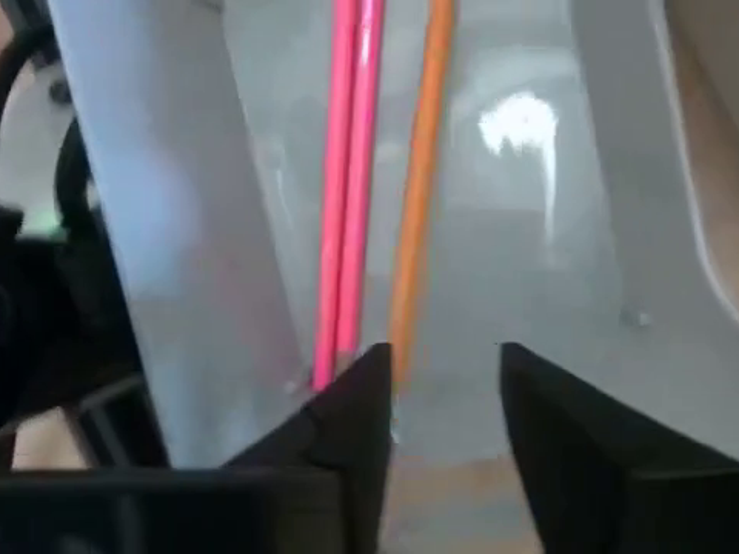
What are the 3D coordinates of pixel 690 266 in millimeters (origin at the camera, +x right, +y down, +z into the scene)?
(85, -3, 126)

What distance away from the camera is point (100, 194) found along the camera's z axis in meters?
0.12

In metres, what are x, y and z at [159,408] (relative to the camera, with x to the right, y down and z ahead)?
(-0.051, 0.032, 0.125)

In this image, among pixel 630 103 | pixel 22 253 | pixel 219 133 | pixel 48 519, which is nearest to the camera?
pixel 48 519

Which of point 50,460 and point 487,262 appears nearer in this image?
point 487,262

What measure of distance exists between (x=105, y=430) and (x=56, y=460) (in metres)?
0.05

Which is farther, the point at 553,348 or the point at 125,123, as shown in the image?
the point at 553,348

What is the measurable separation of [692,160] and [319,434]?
0.17 metres

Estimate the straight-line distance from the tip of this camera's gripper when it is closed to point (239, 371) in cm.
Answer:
7.6

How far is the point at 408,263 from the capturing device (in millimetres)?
183

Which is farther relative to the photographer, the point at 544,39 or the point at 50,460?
the point at 50,460

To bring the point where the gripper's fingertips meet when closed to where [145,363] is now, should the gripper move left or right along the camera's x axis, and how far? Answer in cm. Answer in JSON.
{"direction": "left", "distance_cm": 7.1}

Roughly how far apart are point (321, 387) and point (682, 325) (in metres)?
0.12

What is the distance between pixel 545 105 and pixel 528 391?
4.89 inches

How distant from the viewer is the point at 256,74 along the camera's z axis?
19.1cm

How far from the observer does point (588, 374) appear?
6.98 inches

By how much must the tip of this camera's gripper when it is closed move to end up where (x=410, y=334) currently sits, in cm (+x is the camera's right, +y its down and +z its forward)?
(-0.2, 0.2, 8.1)

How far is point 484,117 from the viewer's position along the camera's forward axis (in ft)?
0.58

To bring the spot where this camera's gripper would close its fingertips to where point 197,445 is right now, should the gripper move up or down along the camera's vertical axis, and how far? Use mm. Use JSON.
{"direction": "down", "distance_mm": 24}

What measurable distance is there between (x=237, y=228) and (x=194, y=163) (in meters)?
0.03

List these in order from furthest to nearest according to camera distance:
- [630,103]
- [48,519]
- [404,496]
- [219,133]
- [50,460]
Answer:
[50,460]
[404,496]
[219,133]
[630,103]
[48,519]

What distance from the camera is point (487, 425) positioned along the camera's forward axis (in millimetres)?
187

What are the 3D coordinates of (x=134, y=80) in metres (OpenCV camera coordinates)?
(-0.063, -0.053, 0.138)

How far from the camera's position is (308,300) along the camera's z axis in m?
0.20

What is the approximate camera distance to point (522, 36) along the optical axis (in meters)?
0.17

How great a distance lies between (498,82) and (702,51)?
0.222 ft

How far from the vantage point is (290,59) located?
7.39 inches
